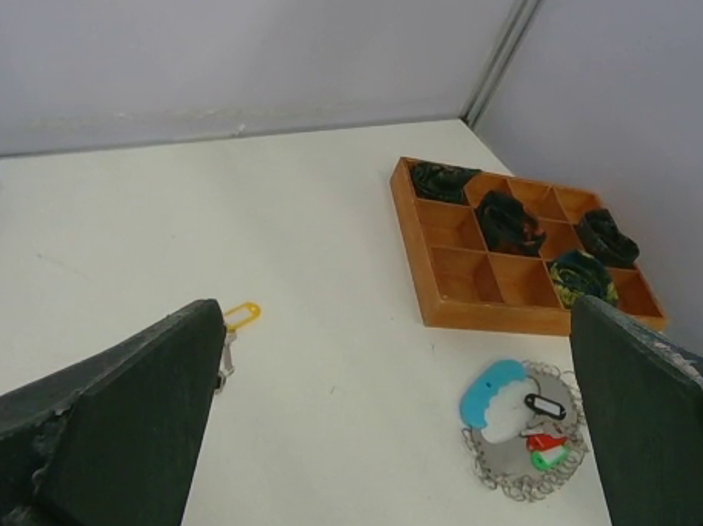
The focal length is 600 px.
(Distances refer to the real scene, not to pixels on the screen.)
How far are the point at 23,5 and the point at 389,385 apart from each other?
52.7 centimetres

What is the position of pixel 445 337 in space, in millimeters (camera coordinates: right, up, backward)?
(111, -87, -705)

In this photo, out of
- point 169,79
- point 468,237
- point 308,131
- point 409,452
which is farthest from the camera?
point 308,131

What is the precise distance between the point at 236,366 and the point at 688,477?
54.3cm

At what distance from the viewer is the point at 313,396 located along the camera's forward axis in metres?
0.603

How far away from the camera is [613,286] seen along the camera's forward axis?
30.09 inches

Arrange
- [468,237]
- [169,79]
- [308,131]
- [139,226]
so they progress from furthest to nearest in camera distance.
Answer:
[308,131] > [468,237] > [169,79] > [139,226]

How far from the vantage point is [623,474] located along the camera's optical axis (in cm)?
11.1

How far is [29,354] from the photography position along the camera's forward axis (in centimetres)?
54.8

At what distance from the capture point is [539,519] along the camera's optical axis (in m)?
0.585

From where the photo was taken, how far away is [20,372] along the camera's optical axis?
53.5 cm

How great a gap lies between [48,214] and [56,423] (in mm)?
640

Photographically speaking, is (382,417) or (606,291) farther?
(606,291)

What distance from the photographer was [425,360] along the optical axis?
67.3 cm

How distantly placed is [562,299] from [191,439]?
67.9 cm

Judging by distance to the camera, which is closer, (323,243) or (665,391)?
(665,391)

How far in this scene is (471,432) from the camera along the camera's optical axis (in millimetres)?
625

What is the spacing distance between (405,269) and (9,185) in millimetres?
451

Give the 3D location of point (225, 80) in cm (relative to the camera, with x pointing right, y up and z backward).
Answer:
(-16.4, 23.8, -78.6)

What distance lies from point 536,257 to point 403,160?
225 mm

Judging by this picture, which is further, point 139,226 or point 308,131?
point 308,131

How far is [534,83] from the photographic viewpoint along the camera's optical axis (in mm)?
988

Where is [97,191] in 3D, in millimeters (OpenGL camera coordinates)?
(-284, 81, -695)
